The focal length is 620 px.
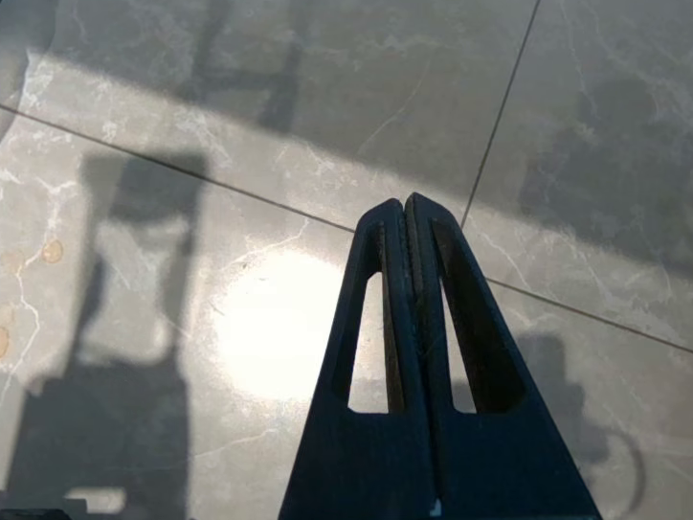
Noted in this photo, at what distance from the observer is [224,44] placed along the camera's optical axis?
70.2 cm

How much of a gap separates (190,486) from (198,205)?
0.298m

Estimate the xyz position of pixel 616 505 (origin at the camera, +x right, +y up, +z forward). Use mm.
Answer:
(271, -246, 611)

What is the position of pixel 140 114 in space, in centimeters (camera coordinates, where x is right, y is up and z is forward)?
(-23.6, 16.6, 69.5)

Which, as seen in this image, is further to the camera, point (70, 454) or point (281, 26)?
point (281, 26)

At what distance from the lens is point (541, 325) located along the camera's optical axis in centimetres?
64.0

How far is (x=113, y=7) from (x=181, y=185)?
23.5 centimetres

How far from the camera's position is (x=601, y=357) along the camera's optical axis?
63.3 centimetres

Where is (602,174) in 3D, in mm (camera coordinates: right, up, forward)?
(279, 93, 660)

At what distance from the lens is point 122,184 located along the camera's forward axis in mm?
685

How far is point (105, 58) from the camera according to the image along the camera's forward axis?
705mm

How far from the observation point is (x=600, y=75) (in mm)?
677

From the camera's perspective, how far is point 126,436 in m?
0.648

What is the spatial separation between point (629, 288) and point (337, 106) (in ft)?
1.225

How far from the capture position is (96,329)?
665mm

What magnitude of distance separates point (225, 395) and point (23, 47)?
0.470 m

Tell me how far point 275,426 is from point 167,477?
0.123 meters

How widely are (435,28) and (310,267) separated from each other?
31.1 cm

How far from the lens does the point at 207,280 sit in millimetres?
666

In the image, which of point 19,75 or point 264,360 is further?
point 19,75
